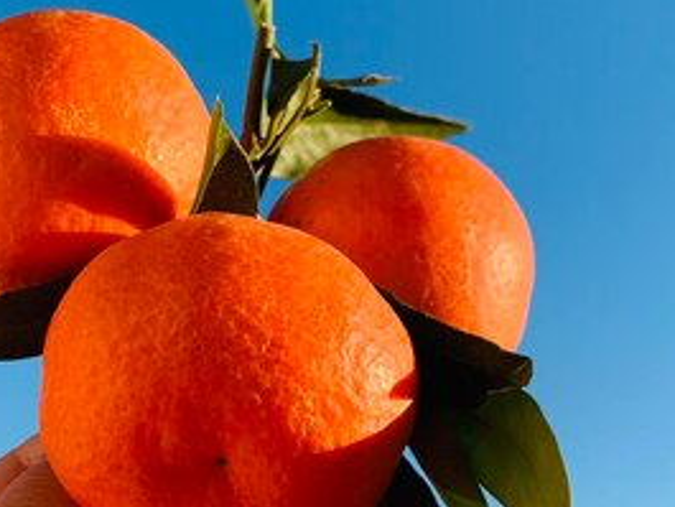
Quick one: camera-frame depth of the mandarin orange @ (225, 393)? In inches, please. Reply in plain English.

It's about 11.8 inches away.

